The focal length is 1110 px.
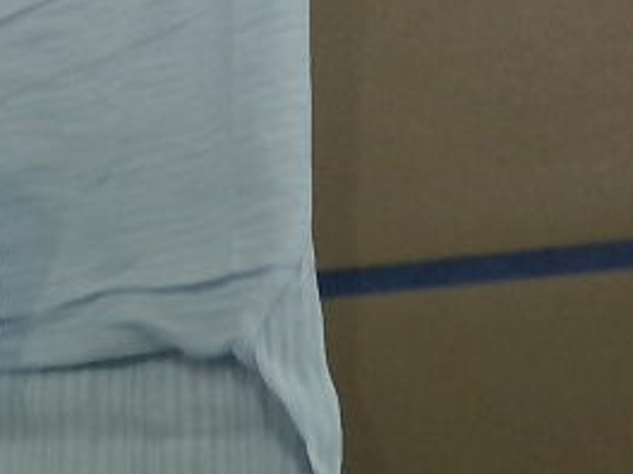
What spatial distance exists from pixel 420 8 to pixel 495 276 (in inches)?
4.06

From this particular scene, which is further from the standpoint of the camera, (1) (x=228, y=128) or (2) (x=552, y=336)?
(1) (x=228, y=128)

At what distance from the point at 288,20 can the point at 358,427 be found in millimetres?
144

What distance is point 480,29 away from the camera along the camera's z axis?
15.36 inches

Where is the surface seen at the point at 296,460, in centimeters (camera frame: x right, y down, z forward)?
(-0.6, 6.9, 33.9)

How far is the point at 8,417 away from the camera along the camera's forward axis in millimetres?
356

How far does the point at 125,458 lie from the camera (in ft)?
1.136

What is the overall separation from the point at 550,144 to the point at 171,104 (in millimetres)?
130

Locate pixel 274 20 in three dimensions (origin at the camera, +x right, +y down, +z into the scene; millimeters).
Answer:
(-15, -76, 390)

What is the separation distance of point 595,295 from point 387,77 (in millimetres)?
103

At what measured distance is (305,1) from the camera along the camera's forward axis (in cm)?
39.1

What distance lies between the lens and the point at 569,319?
13.76 inches

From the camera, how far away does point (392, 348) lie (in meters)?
0.353

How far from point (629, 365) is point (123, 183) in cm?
17.6

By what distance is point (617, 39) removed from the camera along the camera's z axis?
1.255 feet

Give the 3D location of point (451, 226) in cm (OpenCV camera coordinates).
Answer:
(4.4, -0.3, 36.6)

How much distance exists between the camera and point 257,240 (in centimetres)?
35.7

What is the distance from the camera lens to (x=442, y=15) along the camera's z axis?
39.4cm

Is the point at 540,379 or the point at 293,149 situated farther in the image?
the point at 293,149

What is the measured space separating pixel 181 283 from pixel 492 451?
112 millimetres
